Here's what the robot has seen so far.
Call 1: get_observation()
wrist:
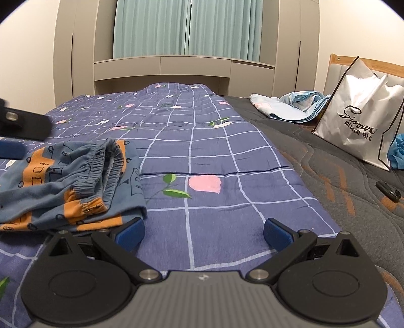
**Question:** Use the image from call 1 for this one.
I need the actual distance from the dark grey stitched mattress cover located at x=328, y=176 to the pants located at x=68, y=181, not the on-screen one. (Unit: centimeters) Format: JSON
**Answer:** {"value_cm": 44.3}

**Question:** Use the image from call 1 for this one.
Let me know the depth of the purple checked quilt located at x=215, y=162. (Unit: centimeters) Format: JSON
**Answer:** {"value_cm": 28.6}

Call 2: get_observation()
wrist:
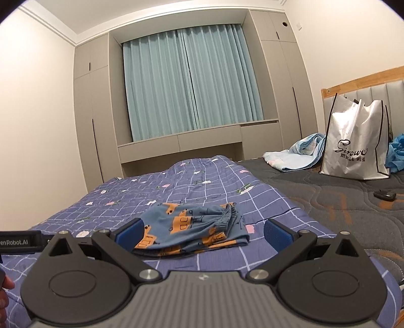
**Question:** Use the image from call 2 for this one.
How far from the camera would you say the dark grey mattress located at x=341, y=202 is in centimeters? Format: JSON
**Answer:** {"value_cm": 41.8}

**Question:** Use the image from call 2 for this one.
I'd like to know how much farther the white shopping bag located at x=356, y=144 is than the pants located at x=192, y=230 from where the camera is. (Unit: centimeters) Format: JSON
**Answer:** {"value_cm": 19.3}

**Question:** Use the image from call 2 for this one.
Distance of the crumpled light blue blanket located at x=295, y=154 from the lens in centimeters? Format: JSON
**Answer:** {"value_cm": 112.6}

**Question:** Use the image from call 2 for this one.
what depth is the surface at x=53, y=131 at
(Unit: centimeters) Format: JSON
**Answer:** {"value_cm": 147.0}

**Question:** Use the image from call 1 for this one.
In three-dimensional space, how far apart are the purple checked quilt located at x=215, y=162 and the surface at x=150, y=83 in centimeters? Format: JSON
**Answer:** {"value_cm": 182.0}

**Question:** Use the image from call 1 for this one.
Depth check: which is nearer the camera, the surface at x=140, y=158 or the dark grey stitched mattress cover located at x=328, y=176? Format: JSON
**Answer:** {"value": "surface at x=140, y=158"}

